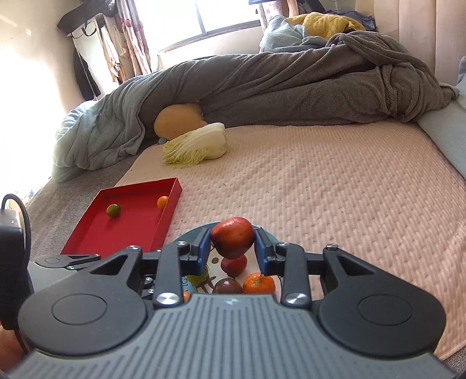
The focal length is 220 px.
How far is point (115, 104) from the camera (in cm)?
73.5
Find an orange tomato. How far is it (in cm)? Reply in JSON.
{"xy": [162, 200], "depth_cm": 42.0}
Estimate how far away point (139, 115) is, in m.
0.695
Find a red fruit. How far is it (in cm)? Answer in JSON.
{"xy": [232, 236], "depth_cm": 13.1}
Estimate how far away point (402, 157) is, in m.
0.356
